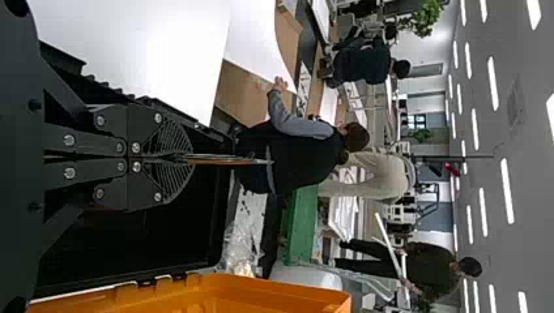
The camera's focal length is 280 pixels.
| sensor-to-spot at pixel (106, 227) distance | 38 cm |
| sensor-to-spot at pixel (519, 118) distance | 458 cm |
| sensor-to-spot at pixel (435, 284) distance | 334 cm |
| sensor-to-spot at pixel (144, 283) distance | 28 cm |
